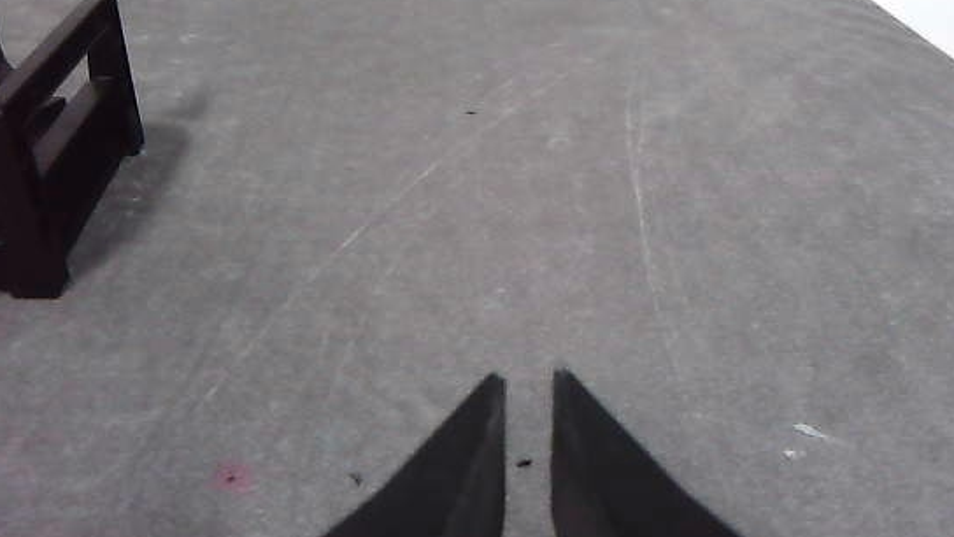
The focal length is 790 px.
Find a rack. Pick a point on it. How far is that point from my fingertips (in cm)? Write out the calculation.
Where the fingertips would meet: at (532, 399), depth: about 12.3 cm
Rack: at (41, 160), depth: about 29.8 cm
Ahead = object depth - fingertip depth = 29.8 - 12.3 = 17.5 cm
Right of the fingertips: about -18.3 cm
Down from the fingertips: about -4.8 cm
Straight-line distance = sqrt(ahead^2 + right^2 + down^2) = sqrt(17.5^2 + (-18.3)^2 + (-4.8)^2) = 25.8 cm
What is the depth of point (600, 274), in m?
0.340
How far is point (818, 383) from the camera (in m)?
0.298
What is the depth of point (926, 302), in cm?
34.6
